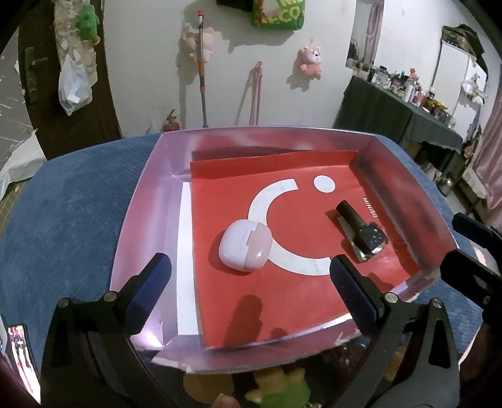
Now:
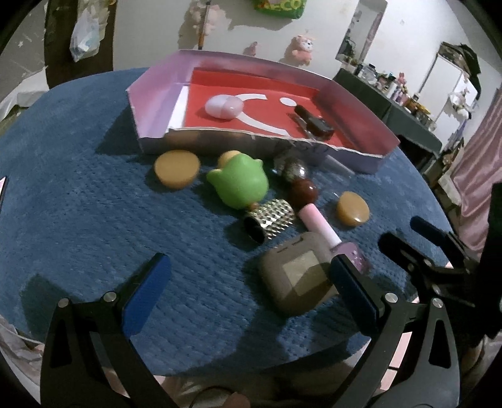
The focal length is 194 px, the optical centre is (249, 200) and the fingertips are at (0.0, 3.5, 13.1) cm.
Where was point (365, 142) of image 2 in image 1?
[422, 239]
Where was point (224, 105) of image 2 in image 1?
[248, 255]
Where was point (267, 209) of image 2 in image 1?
out of view
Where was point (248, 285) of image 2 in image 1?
out of view
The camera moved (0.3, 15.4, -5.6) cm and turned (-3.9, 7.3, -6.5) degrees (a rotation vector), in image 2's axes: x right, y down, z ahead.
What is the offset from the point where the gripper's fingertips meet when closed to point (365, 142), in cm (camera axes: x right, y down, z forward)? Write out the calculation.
Same point in image 1: (422, 239)
Lens distortion: too large to triangulate
Depth ≈ 26.4 cm
Right of the camera ≈ 18.9 cm
Down from the camera ≈ -9.5 cm
From the fingertips = (right, down, depth) - fingertips = (18.9, -9.5, 26.4) - (0.0, 3.5, 13.1) = (18.9, -13.0, 13.3) cm
Would the fingertips close on that exact spot? no
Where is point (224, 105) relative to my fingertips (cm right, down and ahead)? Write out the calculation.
Same point in image 1: (248, 255)
Lens distortion: too large to triangulate
Depth ≈ 21.8 cm
Right of the camera ≈ -3.0 cm
Down from the camera ≈ -11.7 cm
From the fingertips = (right, down, depth) - fingertips = (-3.0, -11.7, 21.8) - (0.0, 3.5, 13.1) = (-3.0, -15.2, 8.7) cm
Would the fingertips close on that exact spot? no
